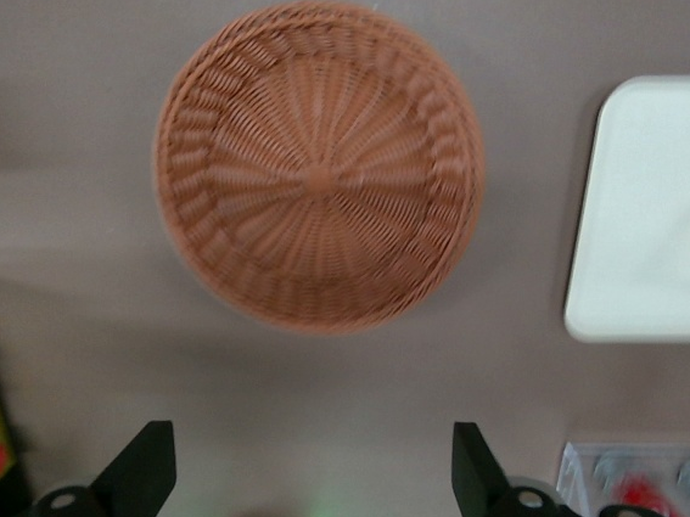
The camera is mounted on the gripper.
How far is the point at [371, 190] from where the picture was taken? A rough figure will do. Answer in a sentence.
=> The depth of the point at [371, 190] is 47 cm.
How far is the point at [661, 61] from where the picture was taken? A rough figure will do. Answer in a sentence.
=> The depth of the point at [661, 61] is 43 cm.
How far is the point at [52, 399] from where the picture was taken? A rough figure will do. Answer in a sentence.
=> The depth of the point at [52, 399] is 58 cm.
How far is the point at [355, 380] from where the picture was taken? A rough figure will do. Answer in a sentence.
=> The depth of the point at [355, 380] is 55 cm.
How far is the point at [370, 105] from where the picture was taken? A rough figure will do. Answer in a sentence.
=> The depth of the point at [370, 105] is 44 cm.
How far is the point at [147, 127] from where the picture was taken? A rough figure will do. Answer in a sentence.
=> The depth of the point at [147, 127] is 46 cm.
